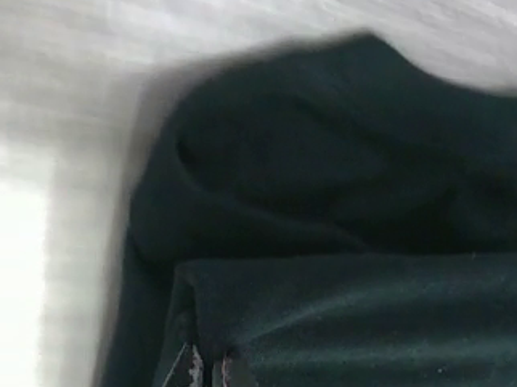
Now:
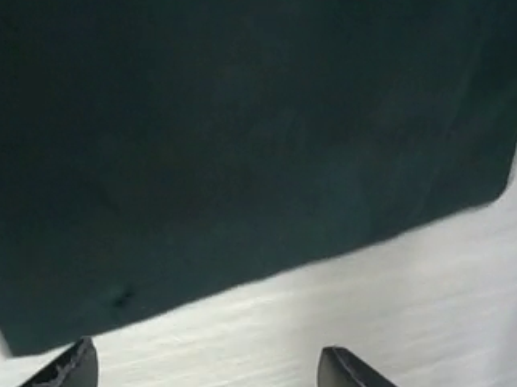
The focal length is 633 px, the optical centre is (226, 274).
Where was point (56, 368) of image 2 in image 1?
on the gripper
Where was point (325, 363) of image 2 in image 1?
on the gripper
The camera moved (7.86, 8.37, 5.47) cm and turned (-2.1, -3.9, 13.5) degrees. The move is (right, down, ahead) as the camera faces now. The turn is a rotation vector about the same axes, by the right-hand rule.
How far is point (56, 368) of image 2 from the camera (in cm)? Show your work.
In image 1: it moves with the camera, so can't triangulate
Depth ≈ 12.3 cm
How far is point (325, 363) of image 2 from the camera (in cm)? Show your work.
In image 1: it moves with the camera, so can't triangulate
Depth ≈ 13.6 cm
